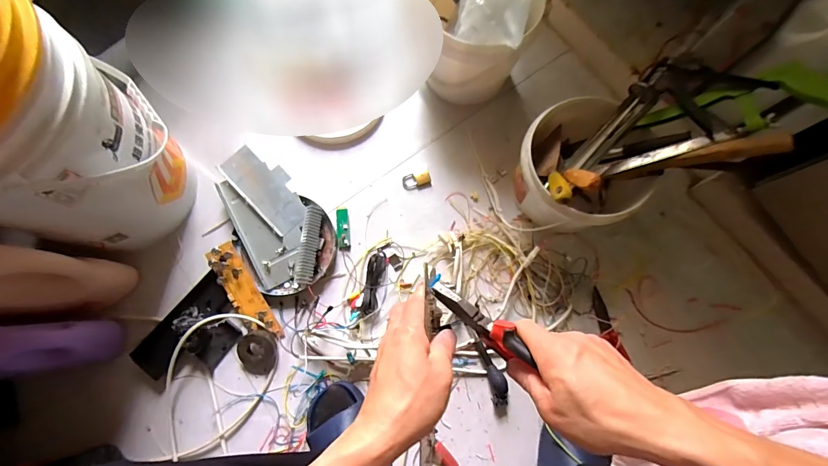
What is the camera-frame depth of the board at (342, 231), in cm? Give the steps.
Edges: (340, 207), (344, 250)
True size across the view ~ 8.8 cm
Apparent size = sqrt((344 - 340)**2 + (250 - 207)**2) = 43 px
Focal length ~ 380 px
Depth = focal length * true size / apparent size = 380 * 8.8 / 43 = 77.8 cm
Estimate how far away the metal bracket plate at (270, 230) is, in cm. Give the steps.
Edges: (243, 145), (307, 286)
True size across the view ~ 31.3 cm
Apparent size = sqrt((307 - 243)**2 + (286 - 145)**2) = 155 px
Depth = focal length * true size / apparent size = 380 * 31.3 / 155 = 76.7 cm
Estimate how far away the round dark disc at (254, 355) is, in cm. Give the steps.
Edges: (258, 329), (258, 375)
True size across the view ~ 8.6 cm
Apparent size = 375 - 329 = 46 px
Depth = focal length * true size / apparent size = 380 * 8.6 / 46 = 71.0 cm
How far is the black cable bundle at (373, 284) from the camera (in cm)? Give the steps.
Edges: (380, 250), (364, 317)
True size across the view ~ 13.4 cm
Apparent size = sqrt((380 - 364)**2 + (317 - 250)**2) = 69 px
Depth = focal length * true size / apparent size = 380 * 13.4 / 69 = 73.8 cm
